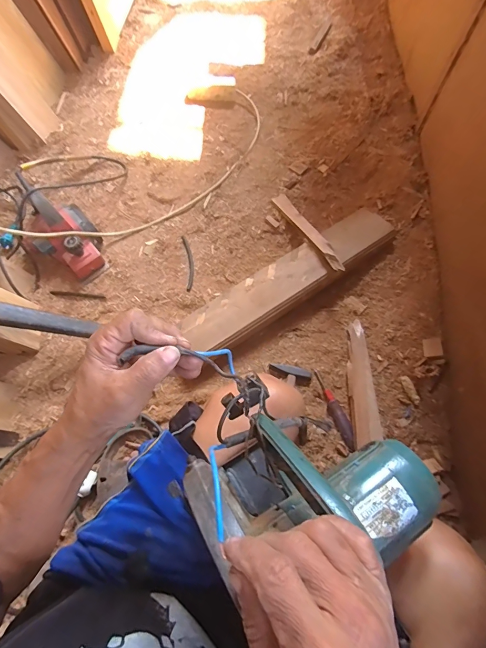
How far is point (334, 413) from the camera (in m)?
0.74
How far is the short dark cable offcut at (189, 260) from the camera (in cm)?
89.4
